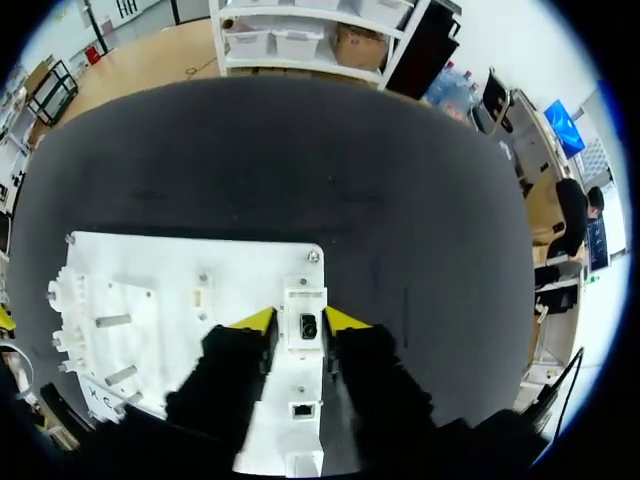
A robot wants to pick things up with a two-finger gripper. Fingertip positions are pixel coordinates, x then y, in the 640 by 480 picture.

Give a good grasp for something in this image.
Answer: [[184, 293], [223, 298]]

